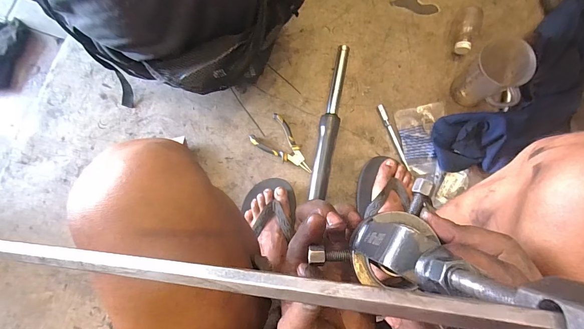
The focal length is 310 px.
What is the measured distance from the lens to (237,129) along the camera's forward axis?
26.50 inches

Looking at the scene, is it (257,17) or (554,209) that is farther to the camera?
(257,17)

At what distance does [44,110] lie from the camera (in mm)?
692

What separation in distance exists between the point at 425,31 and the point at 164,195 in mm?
708

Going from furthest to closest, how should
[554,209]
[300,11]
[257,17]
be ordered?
[300,11] → [257,17] → [554,209]

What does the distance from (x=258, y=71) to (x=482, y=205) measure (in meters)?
0.419

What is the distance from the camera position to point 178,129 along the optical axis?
26.75 inches

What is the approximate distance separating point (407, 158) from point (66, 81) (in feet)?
2.552

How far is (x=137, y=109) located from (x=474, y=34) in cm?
76.0

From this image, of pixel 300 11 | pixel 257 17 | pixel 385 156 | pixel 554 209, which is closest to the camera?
pixel 554 209

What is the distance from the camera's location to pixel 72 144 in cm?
68.0

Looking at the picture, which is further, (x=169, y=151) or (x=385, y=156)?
(x=385, y=156)

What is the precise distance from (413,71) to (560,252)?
580 mm

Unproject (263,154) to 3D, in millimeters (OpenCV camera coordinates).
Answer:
(-61, -22, 662)

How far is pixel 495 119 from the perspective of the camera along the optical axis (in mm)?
596

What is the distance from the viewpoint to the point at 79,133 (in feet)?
2.245

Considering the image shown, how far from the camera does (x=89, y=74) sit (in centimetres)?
69.6

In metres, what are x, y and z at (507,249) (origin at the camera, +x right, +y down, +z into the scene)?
(0.122, 0.048, 0.174)

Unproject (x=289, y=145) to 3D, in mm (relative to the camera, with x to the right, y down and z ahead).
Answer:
(-5, -41, 655)

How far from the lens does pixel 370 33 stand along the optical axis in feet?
2.300

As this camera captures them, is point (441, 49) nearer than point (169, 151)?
No

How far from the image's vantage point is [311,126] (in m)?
0.669

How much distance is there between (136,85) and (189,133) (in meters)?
0.158
